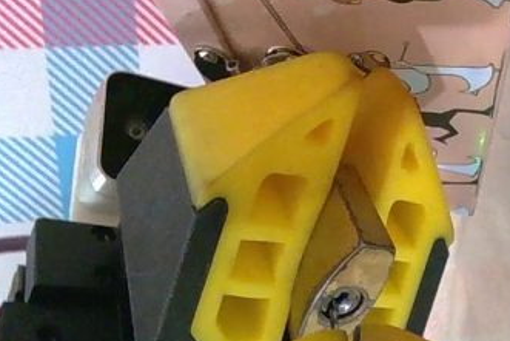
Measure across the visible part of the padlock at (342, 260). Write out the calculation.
Physical size ~ 1.6 cm
Endpoints: (308, 246), (387, 279)
Size in the image = sqrt((387 - 308)**2 + (279 - 246)**2) = 86 px
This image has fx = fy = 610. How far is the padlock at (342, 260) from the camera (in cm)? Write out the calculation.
Depth = focal length * physical size / size in the image = 610 * 1.6 / 86 = 11.3 cm
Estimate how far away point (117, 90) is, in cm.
19.2
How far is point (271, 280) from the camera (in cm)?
11.6
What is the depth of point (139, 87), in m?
0.196
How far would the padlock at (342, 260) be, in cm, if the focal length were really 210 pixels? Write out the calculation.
Depth = focal length * physical size / size in the image = 210 * 1.6 / 86 = 3.9 cm
